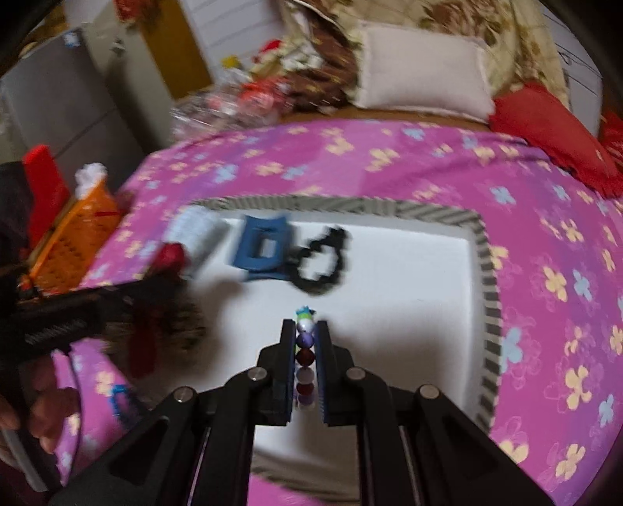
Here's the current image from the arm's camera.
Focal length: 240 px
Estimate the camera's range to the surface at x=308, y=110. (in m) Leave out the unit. 0.613
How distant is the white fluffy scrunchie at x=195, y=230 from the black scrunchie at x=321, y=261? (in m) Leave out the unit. 0.142
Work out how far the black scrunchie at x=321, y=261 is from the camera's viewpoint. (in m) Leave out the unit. 0.218
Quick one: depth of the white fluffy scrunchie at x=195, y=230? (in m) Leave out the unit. 0.242
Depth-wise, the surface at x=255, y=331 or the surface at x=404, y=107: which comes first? surface at x=255, y=331
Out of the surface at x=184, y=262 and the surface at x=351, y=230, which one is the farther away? surface at x=351, y=230
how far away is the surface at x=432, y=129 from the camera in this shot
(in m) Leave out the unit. 0.329
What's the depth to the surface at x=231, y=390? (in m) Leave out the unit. 0.068
